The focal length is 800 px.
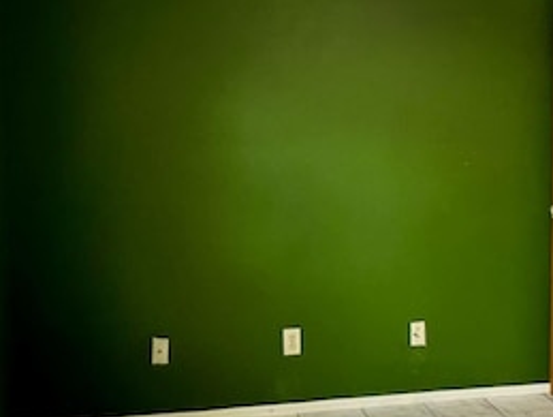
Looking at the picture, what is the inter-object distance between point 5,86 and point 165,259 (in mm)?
1004

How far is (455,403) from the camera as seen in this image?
3.88 m

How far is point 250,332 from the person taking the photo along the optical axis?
3747 mm

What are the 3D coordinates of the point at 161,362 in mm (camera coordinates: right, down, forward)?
(-510, 692, 3723)

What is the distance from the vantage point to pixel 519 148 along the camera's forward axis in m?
3.84

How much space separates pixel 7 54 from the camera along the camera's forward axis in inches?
139

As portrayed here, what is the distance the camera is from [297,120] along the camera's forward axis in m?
3.69

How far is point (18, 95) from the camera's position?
140 inches

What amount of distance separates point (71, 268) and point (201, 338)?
0.65 metres

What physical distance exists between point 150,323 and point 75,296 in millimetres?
346

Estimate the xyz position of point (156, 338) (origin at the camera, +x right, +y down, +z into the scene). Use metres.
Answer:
(-0.53, 0.58, 3.71)

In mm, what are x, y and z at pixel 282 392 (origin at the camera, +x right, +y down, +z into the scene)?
(39, 858, 3804)

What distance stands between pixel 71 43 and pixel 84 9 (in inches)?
6.2

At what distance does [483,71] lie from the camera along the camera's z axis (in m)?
3.78

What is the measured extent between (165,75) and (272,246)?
904 mm

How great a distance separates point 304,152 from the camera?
3700mm

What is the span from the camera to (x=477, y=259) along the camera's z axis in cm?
386

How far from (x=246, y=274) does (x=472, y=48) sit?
152cm
